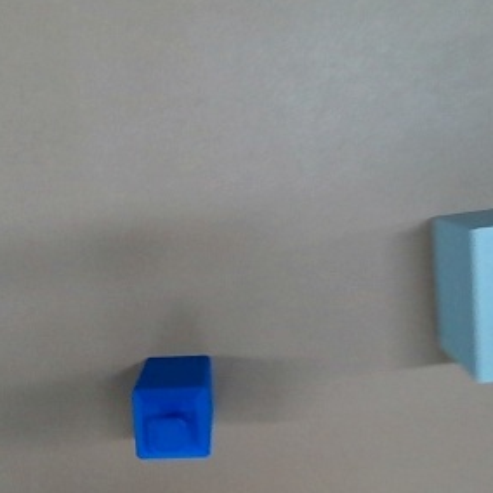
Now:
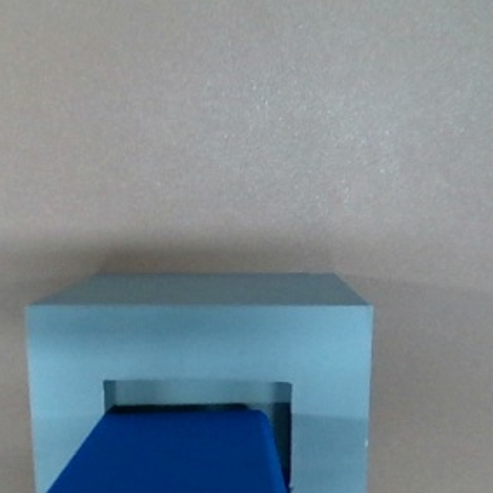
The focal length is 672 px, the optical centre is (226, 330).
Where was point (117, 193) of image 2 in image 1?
[447, 170]
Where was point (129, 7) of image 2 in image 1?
[452, 65]
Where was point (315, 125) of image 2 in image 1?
out of view
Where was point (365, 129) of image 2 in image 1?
out of view
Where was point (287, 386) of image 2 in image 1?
out of view
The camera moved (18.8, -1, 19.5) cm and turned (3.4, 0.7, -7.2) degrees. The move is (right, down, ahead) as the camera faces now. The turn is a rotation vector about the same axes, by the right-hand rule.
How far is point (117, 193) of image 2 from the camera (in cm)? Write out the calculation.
Match in image 1: (447, 170)
Lens distortion: small
Corrected for the turn = (447, 170) rotated by (-3.4, -0.7, 7.2) degrees = (451, 240)
Shift in x = 451 - 117 = 334 px
Pixels from centre = 451 - 226 = 225 px
Depth = (focal length · move right - pixels from centre · move ahead) / shift = (672 · 18.8 - 225 · 19.5) / 334 = (12633.6 - 4387.5) / 334 = 8246.1 / 334 = 24.7 cm
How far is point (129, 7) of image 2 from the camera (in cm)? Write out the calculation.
Match in image 1: (452, 65)
Lens distortion: small
Corrected for the turn = (452, 65) rotated by (-3.4, -0.7, 7.2) degrees = (467, 140)
Shift in x = 467 - 129 = 338 px
Pixels from centre = 467 - 226 = 241 px
Depth = (focal length · move right - pixels from centre · move ahead) / shift = (672 · 18.8 - 241 · 19.5) / 338 = (12633.6 - 4699.5) / 338 = 7934.1 / 338 = 23.5 cm
